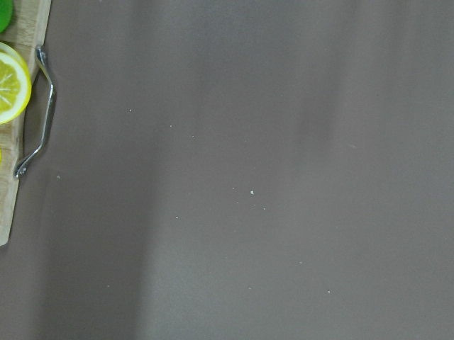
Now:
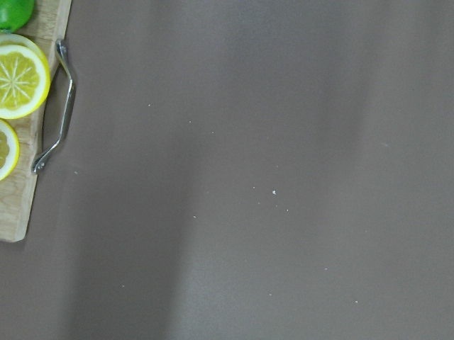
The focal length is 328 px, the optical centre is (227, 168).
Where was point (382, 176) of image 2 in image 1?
[351, 175]
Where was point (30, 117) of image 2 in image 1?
[11, 123]
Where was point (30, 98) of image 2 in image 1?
[11, 104]
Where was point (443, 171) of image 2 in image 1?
[405, 169]
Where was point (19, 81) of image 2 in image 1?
[0, 87]
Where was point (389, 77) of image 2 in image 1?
[357, 83]
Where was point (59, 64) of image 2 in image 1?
[39, 70]
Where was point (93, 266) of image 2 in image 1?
[77, 268]
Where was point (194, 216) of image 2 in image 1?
[176, 216]
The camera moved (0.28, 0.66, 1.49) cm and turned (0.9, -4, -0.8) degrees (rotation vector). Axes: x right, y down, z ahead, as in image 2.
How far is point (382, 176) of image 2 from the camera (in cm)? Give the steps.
Same point in image 1: (351, 175)
Lens distortion: small
Without the rotation = (351, 175) rotated by (-0.9, 4, 0.8) degrees = (378, 182)
Disparity in y = 182 − 176 = 6 px, too small to triangulate
Depth ≈ 29.6 cm
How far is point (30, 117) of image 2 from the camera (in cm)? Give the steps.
Same point in image 1: (11, 123)
Lens distortion: small
Without the rotation = (11, 123) rotated by (-0.9, 4, 0.8) degrees = (43, 127)
Disparity in x = 43 − 30 = 13 px
Pixels from centre = 43 − 227 = -184 px
Depth = (focal length × move right − pixels from centre × move ahead) ÷ disparity = (328 × 0.28 − (-184) × 1.49) ÷ 13 = (91.84 − (-274.16)) ÷ 13 = 366 ÷ 13 = 28.2 cm
